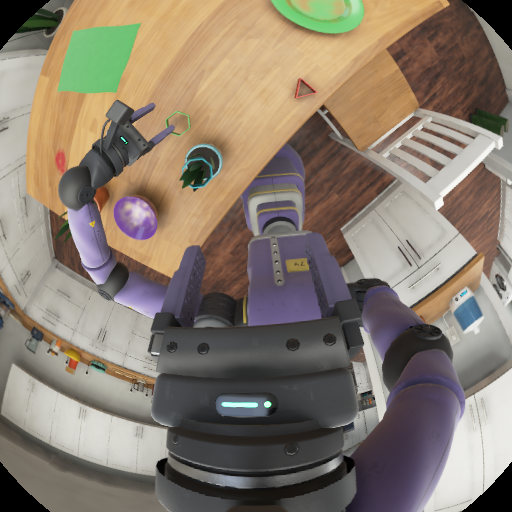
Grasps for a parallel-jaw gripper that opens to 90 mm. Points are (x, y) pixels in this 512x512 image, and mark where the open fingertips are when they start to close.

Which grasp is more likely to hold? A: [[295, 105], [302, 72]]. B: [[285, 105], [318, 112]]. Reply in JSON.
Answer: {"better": "A", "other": "misses"}

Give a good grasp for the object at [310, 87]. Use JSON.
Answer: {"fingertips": [[292, 81], [318, 94]]}

